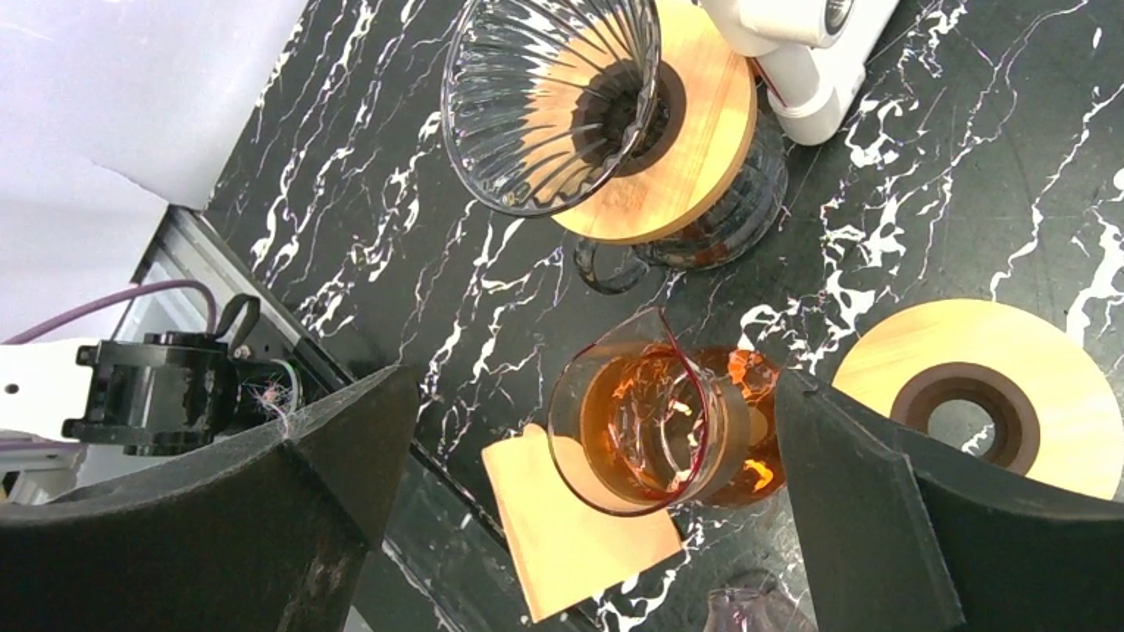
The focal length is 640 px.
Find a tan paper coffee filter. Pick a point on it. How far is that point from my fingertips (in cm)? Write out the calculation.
Where the fingertips would meet: at (590, 382), depth ≈ 14.9 cm
Tan paper coffee filter: at (582, 548), depth ≈ 39.0 cm
Ahead = object depth - fingertip depth = 39.0 - 14.9 = 24.1 cm
Right of the fingertips ≈ -1.8 cm
Down from the fingertips ≈ 13.1 cm
Total distance = √(ahead² + right² + down²) = √(24.1² + (-1.8)² + 13.1²) = 27.5 cm
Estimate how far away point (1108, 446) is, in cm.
26.2
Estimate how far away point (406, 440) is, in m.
0.144
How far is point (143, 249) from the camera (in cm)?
67.6
